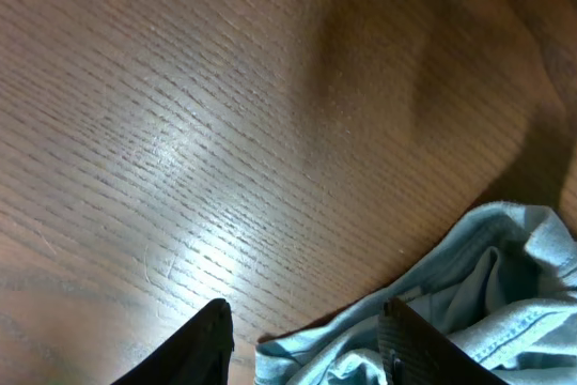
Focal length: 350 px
* **L/R of the cloth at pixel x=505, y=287 w.r.t. gripper:** right
* **the cloth along-axis offset from fingertips (millimeters):** 44
